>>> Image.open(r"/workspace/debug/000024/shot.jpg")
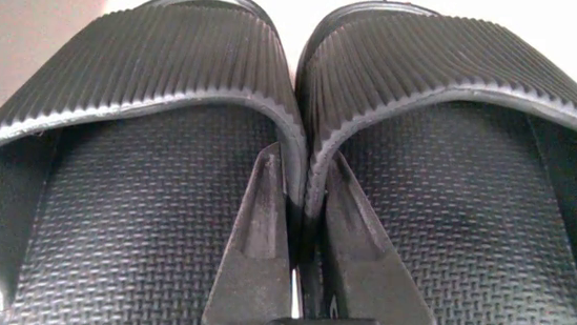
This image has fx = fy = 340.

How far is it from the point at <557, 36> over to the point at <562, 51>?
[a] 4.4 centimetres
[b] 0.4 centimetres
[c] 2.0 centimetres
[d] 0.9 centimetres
[c] 2.0 centimetres
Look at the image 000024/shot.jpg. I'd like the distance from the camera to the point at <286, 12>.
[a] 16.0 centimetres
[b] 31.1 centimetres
[b] 31.1 centimetres
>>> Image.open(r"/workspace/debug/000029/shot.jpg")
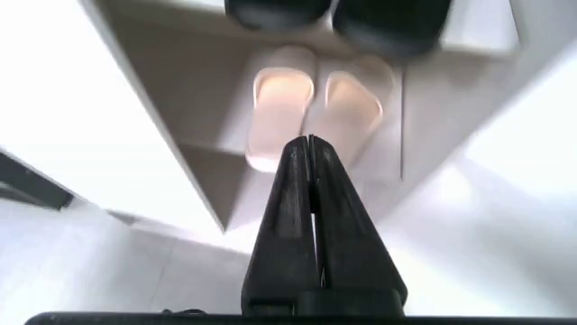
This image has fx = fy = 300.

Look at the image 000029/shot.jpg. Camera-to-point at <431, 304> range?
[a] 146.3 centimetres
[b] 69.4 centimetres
[b] 69.4 centimetres
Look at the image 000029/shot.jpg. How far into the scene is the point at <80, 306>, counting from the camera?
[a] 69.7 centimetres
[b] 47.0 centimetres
[a] 69.7 centimetres
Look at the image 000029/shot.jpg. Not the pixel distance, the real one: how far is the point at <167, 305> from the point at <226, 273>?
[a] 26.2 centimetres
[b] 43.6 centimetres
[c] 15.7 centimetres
[c] 15.7 centimetres
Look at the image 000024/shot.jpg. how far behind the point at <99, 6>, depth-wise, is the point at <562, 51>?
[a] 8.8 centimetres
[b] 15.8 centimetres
[a] 8.8 centimetres
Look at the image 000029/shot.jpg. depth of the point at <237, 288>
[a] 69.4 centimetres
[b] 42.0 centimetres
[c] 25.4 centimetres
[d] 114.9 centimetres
[a] 69.4 centimetres
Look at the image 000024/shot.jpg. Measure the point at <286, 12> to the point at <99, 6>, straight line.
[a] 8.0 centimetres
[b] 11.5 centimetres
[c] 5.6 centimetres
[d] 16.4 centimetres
[d] 16.4 centimetres
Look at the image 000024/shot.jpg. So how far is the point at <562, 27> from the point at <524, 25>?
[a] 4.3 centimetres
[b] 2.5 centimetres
[a] 4.3 centimetres
